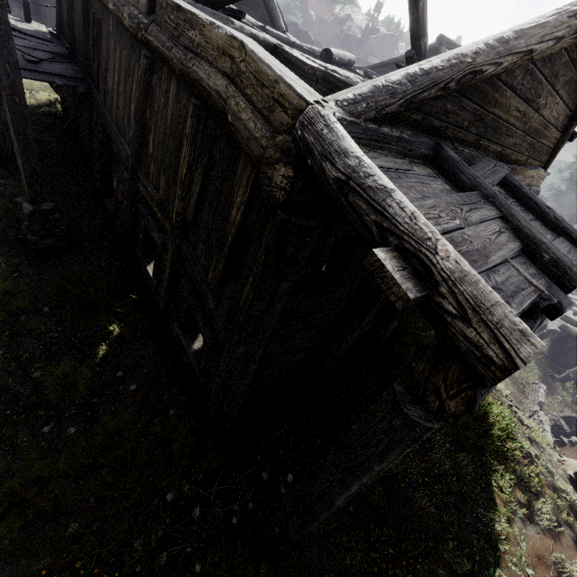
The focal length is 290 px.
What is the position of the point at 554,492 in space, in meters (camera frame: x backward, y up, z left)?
(-6.96, -4.93, -6.43)

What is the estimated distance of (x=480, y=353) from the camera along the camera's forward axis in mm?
1747

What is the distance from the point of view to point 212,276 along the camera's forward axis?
4410mm

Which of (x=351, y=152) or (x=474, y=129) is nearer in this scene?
(x=351, y=152)

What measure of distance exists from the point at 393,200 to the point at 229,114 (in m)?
2.36

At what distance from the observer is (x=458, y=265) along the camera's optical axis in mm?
1868

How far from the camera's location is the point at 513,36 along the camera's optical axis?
10.2 feet

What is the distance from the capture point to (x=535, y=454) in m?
7.64

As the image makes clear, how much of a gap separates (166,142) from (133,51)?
7.93 feet

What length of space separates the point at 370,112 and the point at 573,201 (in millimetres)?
47975

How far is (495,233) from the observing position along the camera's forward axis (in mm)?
2953

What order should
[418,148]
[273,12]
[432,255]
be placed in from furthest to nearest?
[273,12]
[418,148]
[432,255]

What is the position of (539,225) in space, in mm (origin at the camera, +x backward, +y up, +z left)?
(-4461, 969, -3882)

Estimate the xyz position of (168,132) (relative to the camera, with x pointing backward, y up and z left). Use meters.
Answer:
(-4.89, 2.65, 2.04)

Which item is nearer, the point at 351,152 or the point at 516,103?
the point at 351,152

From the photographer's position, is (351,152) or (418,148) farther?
(418,148)

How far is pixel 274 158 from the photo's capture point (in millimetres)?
2750

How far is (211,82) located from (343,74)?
521 cm

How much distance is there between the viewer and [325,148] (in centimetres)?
234

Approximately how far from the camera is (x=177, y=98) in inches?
176

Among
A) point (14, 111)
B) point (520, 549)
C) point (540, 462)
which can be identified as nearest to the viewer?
point (14, 111)

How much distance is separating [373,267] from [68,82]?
36.7 feet

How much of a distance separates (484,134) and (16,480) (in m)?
8.36
